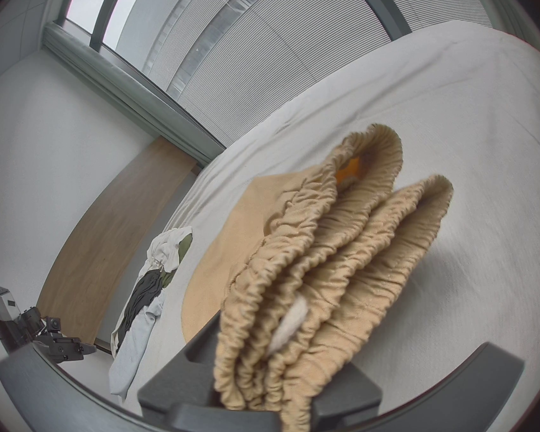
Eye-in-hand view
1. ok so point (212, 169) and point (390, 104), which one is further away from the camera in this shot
point (212, 169)
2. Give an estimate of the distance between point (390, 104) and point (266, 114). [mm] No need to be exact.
approx. 948 mm
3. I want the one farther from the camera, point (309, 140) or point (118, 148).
point (118, 148)
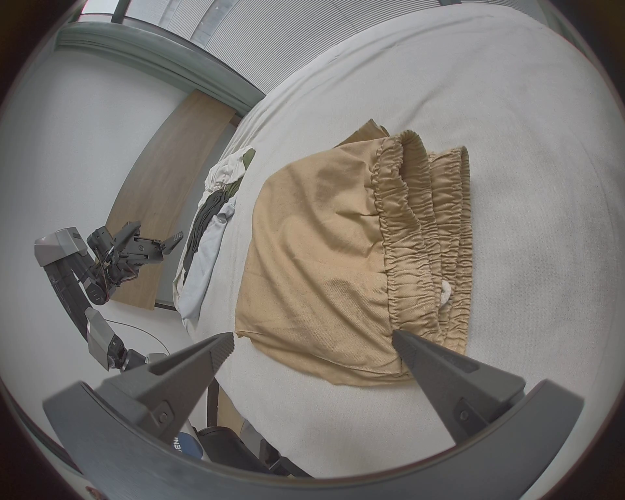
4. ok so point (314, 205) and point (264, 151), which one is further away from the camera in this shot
point (264, 151)
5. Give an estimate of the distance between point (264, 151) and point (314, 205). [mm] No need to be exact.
approx. 381 mm
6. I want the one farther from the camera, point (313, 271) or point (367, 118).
point (367, 118)
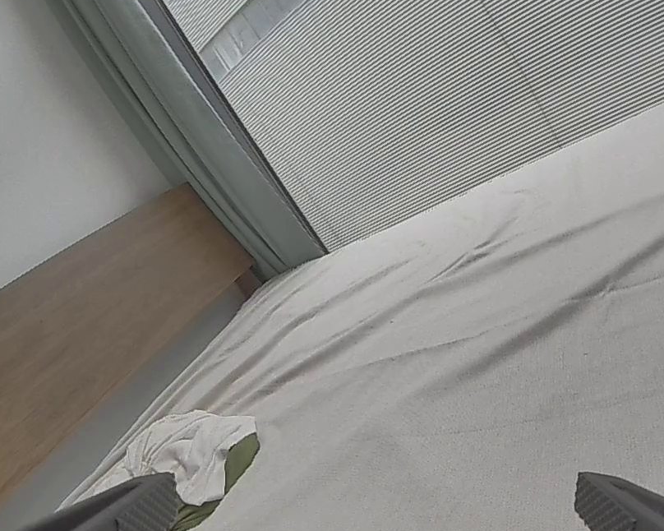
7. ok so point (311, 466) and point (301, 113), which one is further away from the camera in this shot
point (301, 113)
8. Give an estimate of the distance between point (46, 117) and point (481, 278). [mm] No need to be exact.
approx. 1416 mm
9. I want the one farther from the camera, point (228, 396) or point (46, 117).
point (46, 117)
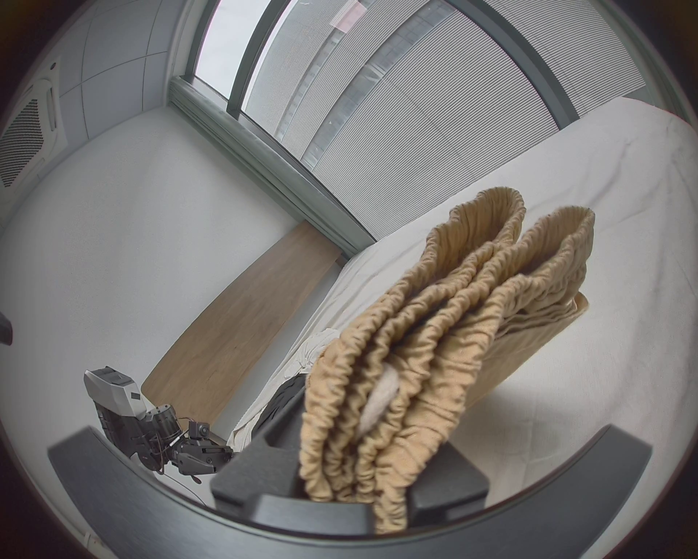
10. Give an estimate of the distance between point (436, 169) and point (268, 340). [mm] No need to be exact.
approx. 1314 mm
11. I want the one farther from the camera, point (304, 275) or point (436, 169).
point (304, 275)
